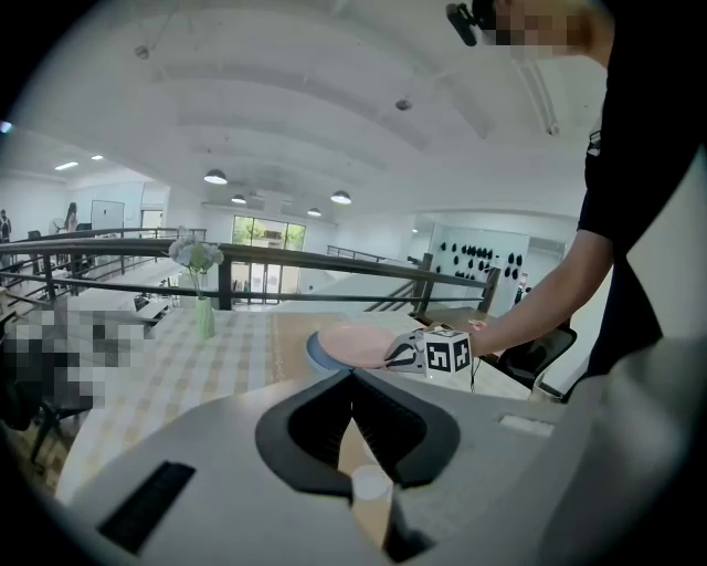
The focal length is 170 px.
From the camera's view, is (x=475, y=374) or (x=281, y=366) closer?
(x=281, y=366)

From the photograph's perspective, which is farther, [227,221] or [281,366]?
[227,221]

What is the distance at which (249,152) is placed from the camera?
299.2 cm

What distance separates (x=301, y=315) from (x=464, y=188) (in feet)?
10.926

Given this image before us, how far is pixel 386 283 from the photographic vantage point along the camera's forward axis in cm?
287.2

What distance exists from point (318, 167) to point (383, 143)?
183.3cm

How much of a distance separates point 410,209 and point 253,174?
14.351 feet

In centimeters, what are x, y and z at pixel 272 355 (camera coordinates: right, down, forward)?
(-23.1, 20.1, 44.0)

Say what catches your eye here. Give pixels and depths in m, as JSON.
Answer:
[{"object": "pink plate", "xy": [360, 339], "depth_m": 0.507}, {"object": "blue plate", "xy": [314, 352], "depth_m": 0.467}]

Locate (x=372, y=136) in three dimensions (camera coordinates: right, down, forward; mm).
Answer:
(418, -3032, 2715)

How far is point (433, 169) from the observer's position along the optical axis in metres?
2.784

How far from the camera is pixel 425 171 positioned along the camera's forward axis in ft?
9.647

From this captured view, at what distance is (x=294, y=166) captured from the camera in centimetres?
364.9

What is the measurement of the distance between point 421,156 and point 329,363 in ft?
13.773

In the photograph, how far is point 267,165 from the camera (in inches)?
141.25

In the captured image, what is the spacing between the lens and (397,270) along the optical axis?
105.2 centimetres

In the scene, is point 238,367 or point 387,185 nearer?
point 238,367

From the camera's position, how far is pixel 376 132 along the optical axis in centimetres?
259.1
